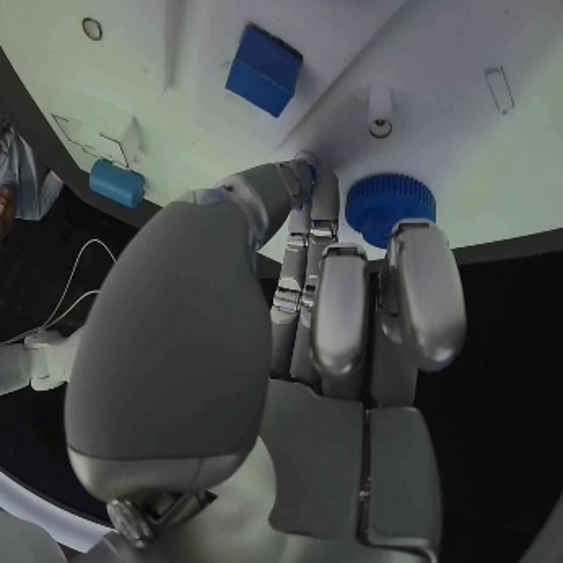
Prompt: Compute the depth of the blue gear seen at (391, 202) in camera coordinates. Give it in cm. Roughly is fine.
Response: Approximately 11 cm

Prompt: Between the spot at (378, 230) and the spot at (194, 61), what's the distance? Give it in cm. Roughly is fine.
Response: Approximately 13 cm

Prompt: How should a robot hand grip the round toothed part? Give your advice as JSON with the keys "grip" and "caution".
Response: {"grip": "hold it by opposite sides of its rim", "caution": "use gentle force so the teeth are not damaged"}

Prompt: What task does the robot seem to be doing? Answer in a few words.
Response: Picking up or assembling small parts

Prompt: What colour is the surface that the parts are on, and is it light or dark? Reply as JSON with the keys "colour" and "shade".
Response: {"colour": "white", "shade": "light"}

